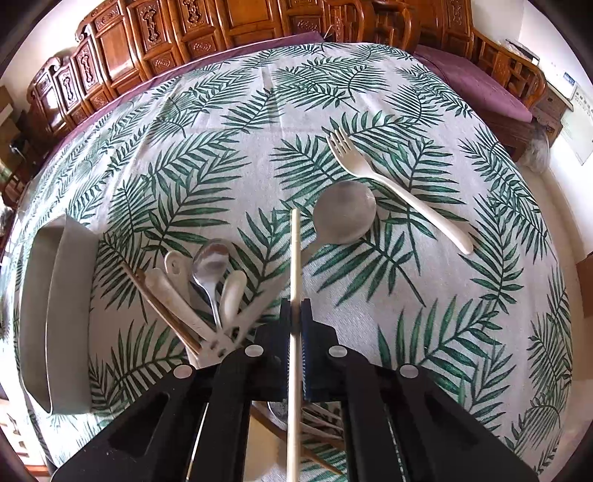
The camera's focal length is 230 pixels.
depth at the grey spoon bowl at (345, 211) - 16 centimeters
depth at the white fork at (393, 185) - 16 centimeters
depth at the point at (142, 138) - 26 centimeters
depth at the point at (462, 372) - 11 centimeters
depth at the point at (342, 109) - 22 centimeters
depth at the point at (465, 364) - 11 centimeters
